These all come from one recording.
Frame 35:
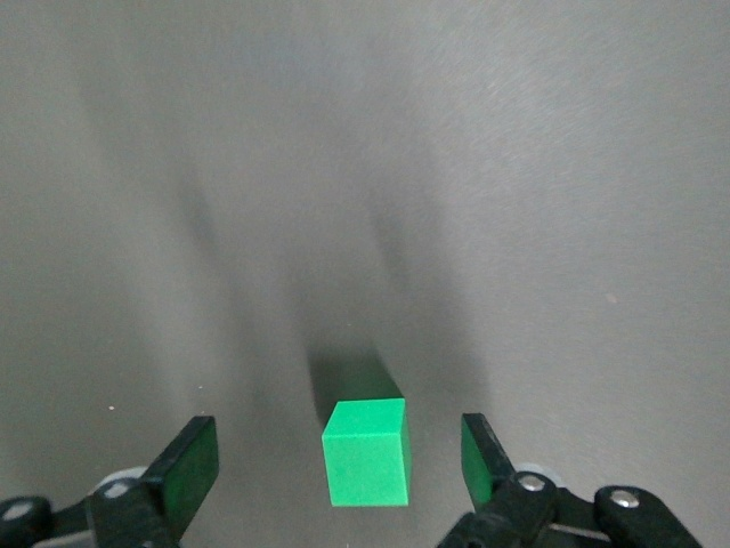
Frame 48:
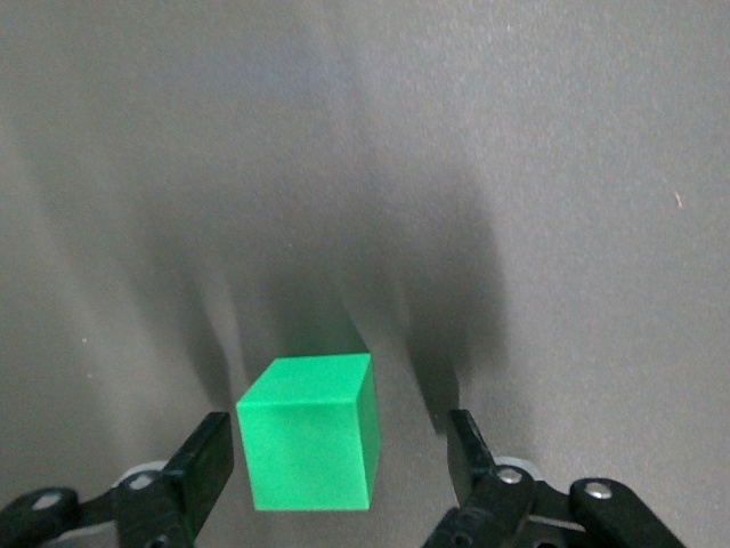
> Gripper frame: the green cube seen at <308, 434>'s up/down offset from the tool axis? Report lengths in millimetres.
23 up
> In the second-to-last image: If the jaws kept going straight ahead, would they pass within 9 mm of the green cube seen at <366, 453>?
No.
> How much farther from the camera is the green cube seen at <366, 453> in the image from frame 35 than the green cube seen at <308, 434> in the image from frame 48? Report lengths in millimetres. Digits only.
74
